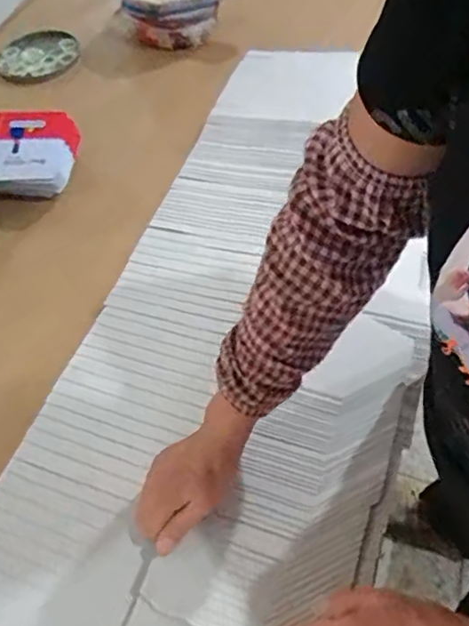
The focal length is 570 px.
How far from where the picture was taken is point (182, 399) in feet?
2.090

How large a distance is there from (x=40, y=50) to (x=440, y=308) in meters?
1.123

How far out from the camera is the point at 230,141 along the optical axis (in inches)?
35.30

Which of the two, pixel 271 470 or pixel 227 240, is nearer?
pixel 271 470

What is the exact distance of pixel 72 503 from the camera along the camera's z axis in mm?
572

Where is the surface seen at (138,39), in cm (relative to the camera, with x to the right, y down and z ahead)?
(-19.1, -54.1, 110.3)

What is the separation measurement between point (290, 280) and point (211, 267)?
329mm

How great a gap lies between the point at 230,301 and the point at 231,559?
0.318 metres

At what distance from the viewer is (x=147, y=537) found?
512mm

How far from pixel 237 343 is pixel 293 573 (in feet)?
0.674

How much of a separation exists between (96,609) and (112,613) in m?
0.015

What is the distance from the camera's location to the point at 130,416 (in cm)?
62.8

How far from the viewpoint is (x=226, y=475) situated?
0.506 m

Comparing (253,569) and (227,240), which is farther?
(227,240)

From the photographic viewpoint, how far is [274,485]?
21.54 inches

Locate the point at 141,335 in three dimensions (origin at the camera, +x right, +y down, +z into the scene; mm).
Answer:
(-114, 28, 696)

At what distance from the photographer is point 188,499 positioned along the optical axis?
1.658 feet

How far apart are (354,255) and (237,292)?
0.316 meters

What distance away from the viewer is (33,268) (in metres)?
0.821

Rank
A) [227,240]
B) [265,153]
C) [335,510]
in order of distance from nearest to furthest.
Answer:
1. [335,510]
2. [227,240]
3. [265,153]

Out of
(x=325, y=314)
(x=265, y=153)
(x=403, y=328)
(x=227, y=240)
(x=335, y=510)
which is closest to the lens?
(x=325, y=314)

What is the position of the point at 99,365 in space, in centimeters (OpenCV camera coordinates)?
(-16.0, 6.1, 66.6)

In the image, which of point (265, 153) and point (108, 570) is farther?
point (265, 153)
